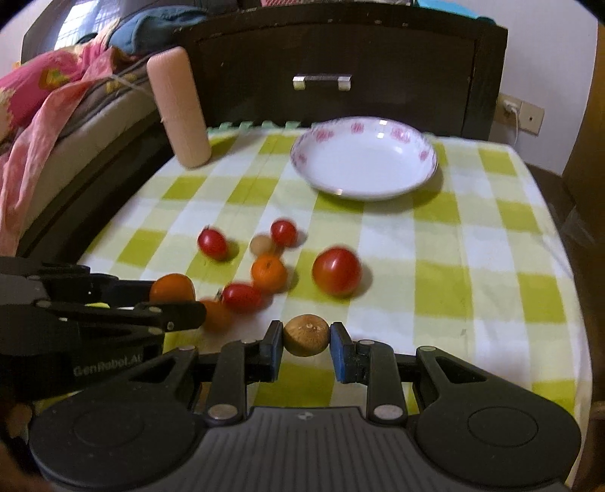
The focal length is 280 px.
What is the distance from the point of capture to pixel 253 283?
242mm

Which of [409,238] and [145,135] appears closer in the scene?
[409,238]

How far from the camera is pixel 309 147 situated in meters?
0.360

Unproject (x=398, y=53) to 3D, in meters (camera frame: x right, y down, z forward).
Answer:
(0.135, -0.301, 0.307)

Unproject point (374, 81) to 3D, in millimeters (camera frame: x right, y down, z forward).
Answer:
(107, -276, 354)

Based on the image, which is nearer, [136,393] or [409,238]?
[136,393]

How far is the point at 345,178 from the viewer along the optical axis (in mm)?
332

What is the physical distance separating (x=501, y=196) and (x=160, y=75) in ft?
1.535

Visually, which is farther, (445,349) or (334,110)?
(334,110)

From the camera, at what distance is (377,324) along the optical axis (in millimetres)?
223

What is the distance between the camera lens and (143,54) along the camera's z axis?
35.1cm

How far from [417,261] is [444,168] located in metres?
0.171

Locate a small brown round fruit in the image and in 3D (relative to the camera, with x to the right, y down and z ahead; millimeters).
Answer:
(305, 334), at (1, 35, 134)

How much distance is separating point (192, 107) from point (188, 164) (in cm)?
9.3

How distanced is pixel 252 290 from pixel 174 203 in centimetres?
20.5

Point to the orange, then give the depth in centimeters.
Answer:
(172,288), 17.2 centimeters

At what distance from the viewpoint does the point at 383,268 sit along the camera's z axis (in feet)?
0.837

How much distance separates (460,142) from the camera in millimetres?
360

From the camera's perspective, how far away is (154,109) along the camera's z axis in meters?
0.406
